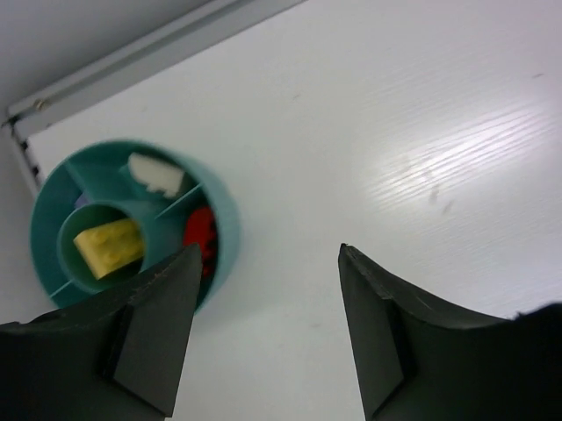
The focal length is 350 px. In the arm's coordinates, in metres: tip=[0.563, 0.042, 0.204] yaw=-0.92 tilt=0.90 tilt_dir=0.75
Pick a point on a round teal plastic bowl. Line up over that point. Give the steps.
Round teal plastic bowl: at (94, 173)
Spot straight below the gripper: (299, 233)
Offset right in the image: about -0.160 m
Offset up in the image: about 0.053 m
Image right, in the arm's axes = (cos(yaw), sin(yaw)) = (cos(-0.92), sin(-0.92)) = (0.606, -0.796)
Image up, in the arm's axes = (-sin(yaw), cos(yaw)) = (0.796, 0.606)
Move = offset right * image right + offset up * image up = -0.160 * (0.606, -0.796) + 0.053 * (0.796, 0.606) = (-0.055, 0.159) m
New position = tip + move = (0.563, 0.042) + (-0.055, 0.159) = (0.508, 0.201) m
Length of the move = sqrt((-0.055)^2 + 0.159^2) = 0.168 m
Lined up before moving (within 0.02 m)? 0.168 >= 0.02, so no
